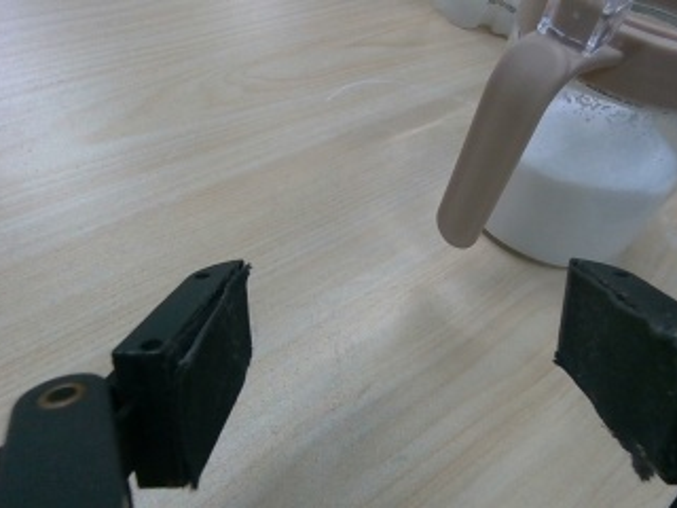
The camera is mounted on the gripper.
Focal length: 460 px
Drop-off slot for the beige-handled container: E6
<question>Point 324,159 closer than point 413,398?</question>
<answer>No.</answer>
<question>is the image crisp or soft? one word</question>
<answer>Soft</answer>
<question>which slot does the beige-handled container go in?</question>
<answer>Slot E6</answer>
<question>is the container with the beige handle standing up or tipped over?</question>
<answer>It's standing upright.</answer>
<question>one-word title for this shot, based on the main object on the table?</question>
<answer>Jug</answer>
<question>What's the straight distance from the jar seen at 620,159 over to point 324,159? (in inches) A rough figure will do.</question>
<answer>5 inches.</answer>
